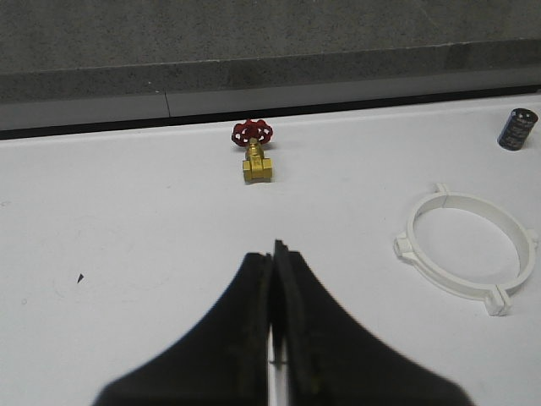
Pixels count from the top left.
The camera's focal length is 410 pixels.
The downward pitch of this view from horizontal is 49 degrees.
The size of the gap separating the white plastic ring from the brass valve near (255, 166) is 0.16 m.
